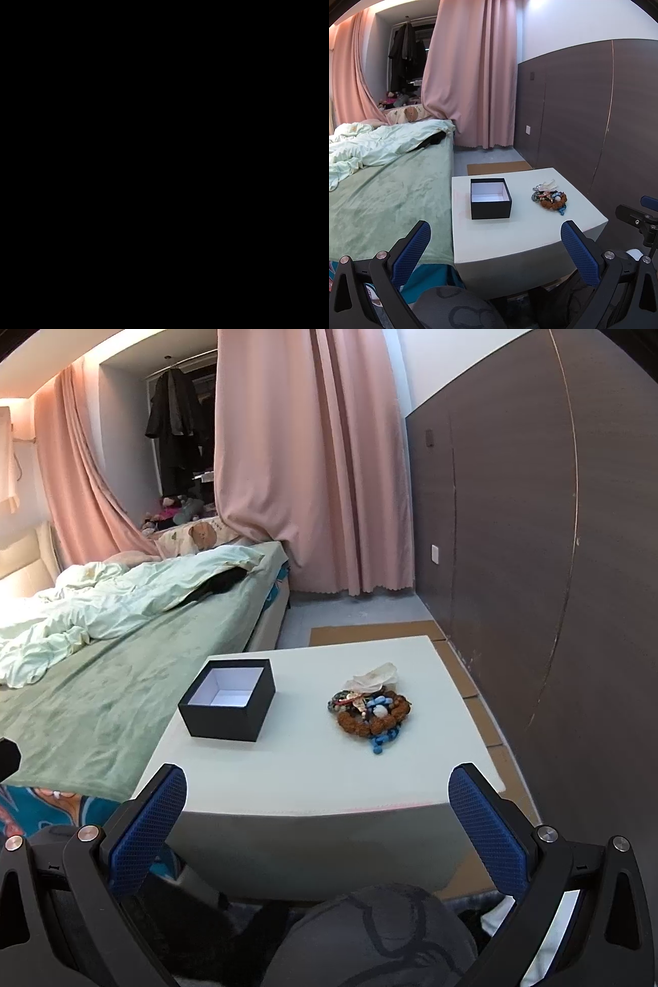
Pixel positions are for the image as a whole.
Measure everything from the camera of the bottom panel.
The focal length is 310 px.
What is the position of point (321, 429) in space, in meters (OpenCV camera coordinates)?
(-0.023, -1.331, 1.452)

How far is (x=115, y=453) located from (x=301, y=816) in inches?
107.13

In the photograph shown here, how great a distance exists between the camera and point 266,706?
1.450 feet

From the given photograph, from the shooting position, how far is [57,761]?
1.199 feet

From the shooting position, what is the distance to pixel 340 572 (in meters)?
1.957

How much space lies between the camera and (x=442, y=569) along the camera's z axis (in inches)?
56.95

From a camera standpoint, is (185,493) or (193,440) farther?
(185,493)

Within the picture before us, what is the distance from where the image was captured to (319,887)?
1.372 ft

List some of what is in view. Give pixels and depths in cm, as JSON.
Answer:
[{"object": "brown wall panel", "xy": [559, 581], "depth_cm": 58.1}]

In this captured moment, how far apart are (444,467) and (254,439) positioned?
1.078 metres

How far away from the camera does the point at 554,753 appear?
617mm

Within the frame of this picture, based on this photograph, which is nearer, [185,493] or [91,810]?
[91,810]

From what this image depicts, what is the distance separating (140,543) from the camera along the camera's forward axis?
1.783 meters

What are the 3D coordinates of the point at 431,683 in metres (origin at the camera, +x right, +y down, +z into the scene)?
(0.159, 0.039, 0.467)

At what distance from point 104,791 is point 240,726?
0.226m

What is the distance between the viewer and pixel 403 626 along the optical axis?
5.453ft

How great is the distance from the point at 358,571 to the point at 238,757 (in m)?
1.711

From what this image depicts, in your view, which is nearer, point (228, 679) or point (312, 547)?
point (228, 679)
